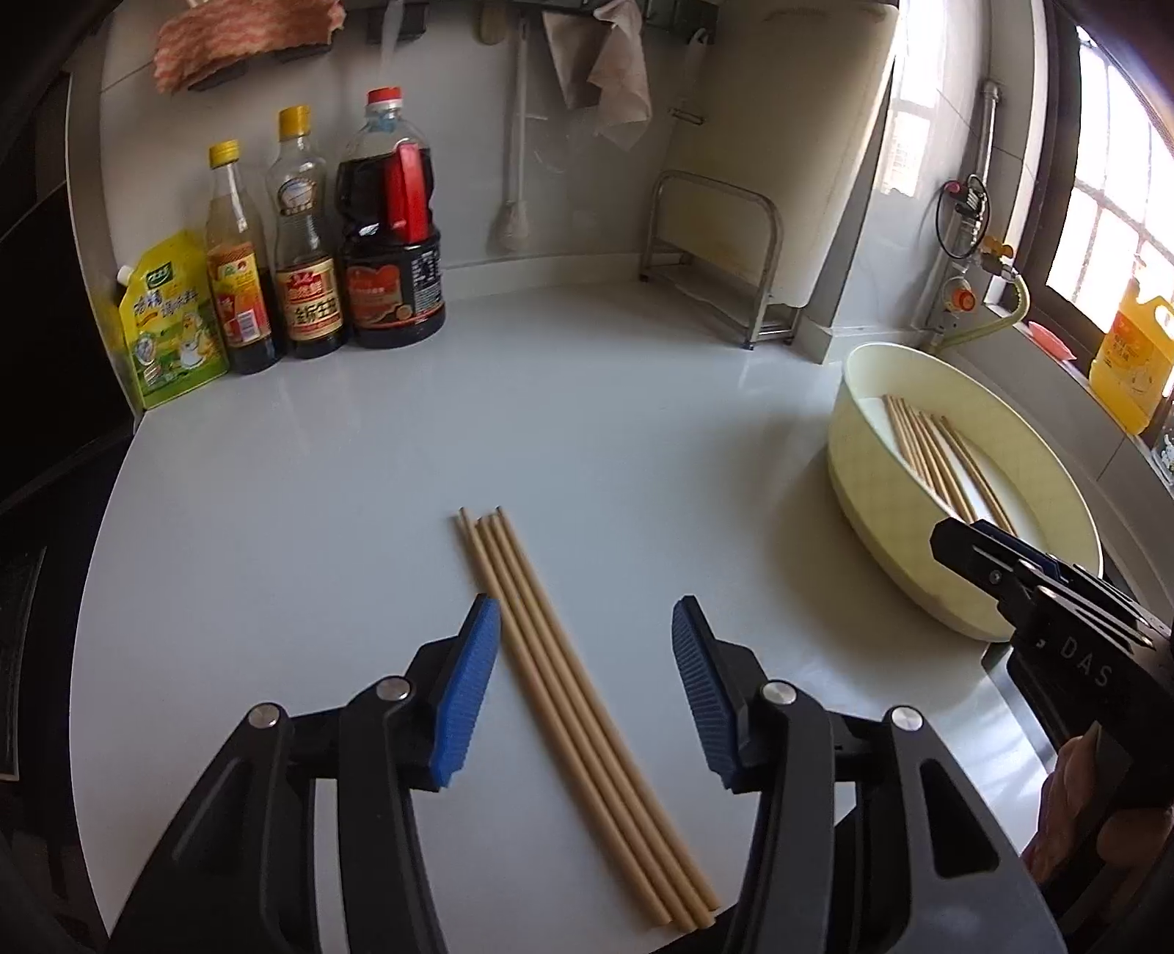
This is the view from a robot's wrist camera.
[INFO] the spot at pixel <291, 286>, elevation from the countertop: 0.083 m
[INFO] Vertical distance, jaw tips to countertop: 0.083 m
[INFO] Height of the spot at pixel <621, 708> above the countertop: 0.000 m
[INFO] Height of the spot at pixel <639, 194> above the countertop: 0.124 m
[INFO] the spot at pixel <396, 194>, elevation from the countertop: 0.151 m
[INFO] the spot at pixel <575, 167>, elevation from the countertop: 0.158 m
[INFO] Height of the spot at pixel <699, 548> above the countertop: 0.000 m
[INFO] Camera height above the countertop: 0.200 m
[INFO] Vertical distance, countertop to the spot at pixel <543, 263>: 0.032 m
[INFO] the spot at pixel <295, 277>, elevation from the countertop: 0.092 m
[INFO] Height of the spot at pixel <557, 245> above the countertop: 0.054 m
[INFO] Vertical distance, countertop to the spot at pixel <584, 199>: 0.115 m
